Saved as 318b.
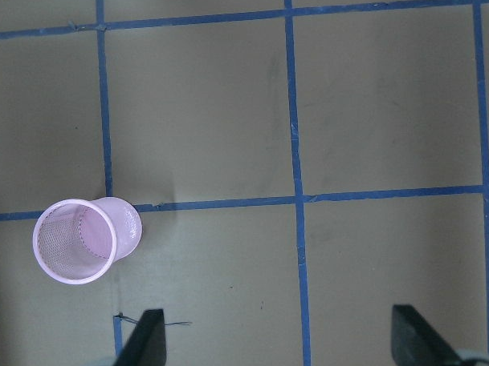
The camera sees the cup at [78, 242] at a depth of 47.5 cm.
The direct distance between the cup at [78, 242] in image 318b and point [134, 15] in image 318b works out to 30.0 cm.
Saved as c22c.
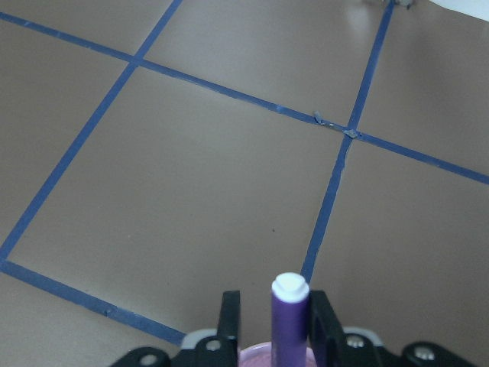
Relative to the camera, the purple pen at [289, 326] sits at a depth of 14.9 cm.
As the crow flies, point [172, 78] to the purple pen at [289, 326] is 31.2 cm.
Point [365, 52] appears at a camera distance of 41.9 cm.
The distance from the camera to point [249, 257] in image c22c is 30.8 cm.
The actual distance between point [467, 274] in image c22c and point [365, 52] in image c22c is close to 26.5 cm.
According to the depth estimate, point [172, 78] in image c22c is 38.7 cm from the camera.
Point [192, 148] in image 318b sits 48.5 cm from the camera.
